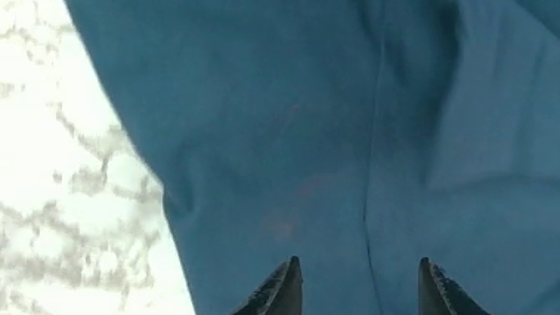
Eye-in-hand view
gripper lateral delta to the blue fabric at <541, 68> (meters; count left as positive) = -0.066
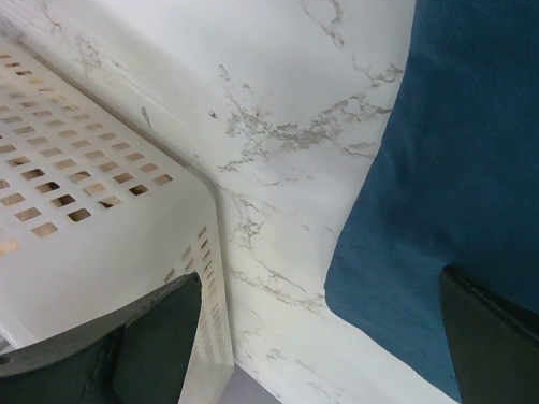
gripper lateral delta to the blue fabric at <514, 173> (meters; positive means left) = -0.051
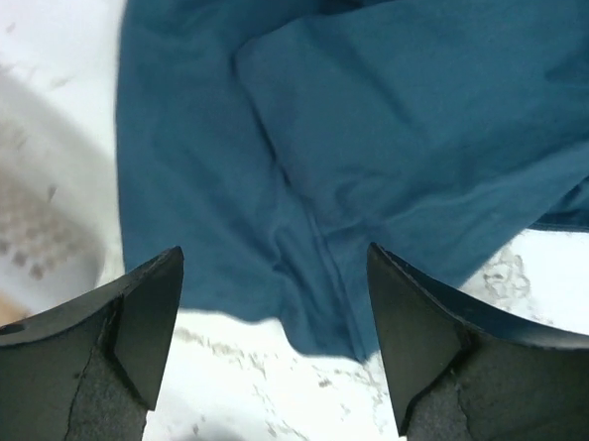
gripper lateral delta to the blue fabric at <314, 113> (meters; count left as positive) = -0.023
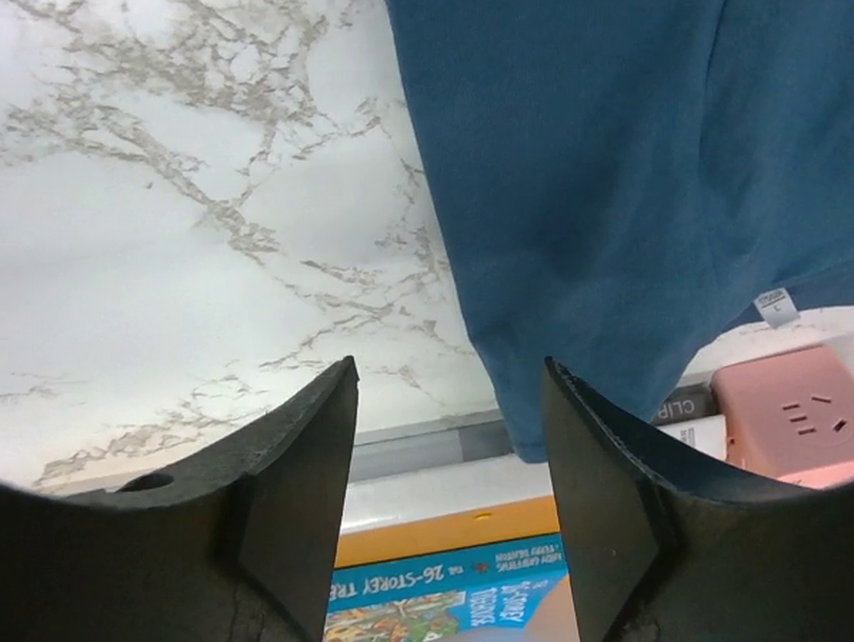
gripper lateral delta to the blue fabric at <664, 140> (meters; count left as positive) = -0.063
